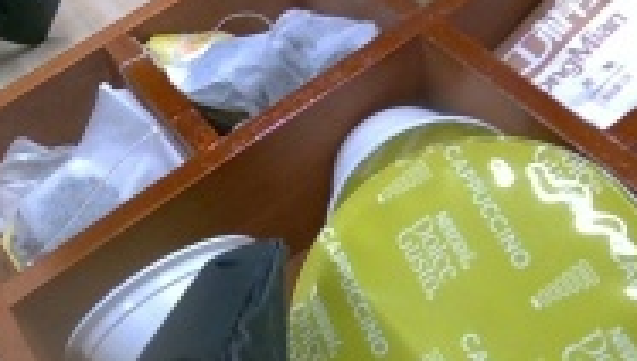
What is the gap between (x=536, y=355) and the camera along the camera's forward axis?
8.1 cm

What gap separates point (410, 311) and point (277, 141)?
0.107 m

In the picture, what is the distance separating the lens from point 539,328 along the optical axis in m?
0.082

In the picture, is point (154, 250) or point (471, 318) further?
point (154, 250)

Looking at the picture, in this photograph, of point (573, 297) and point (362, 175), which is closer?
point (573, 297)

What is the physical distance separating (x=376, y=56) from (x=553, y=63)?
1.92 inches

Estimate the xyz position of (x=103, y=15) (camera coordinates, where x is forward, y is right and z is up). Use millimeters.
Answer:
(326, -88, 68)

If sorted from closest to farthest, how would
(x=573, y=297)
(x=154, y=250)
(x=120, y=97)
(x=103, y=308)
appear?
(x=573, y=297) → (x=103, y=308) → (x=154, y=250) → (x=120, y=97)

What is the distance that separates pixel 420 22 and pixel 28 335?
0.402 feet

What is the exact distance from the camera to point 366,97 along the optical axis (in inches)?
7.75

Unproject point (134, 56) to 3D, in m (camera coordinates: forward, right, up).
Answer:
(0.215, -0.050, 0.034)

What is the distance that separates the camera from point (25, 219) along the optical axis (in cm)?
20.9

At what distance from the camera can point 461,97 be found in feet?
0.629

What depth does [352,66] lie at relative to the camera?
194 mm

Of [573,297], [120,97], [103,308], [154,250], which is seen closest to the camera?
[573,297]

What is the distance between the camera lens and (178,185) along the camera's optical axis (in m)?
0.183

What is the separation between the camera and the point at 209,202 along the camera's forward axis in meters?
0.188

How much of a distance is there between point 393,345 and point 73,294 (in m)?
0.112

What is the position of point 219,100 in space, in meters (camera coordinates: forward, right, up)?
(0.199, -0.025, 0.020)

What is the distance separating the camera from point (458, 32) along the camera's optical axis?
0.193 m

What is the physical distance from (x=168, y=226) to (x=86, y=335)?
32 mm

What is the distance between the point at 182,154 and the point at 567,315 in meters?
0.131

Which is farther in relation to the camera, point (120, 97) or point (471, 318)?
point (120, 97)
